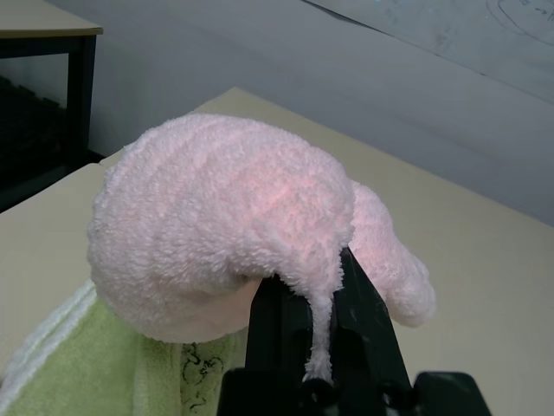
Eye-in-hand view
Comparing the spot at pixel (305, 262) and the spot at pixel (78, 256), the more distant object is the spot at pixel (78, 256).
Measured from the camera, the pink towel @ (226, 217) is 0.10 metres away.
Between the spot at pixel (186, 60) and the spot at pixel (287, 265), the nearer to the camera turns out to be the spot at pixel (287, 265).
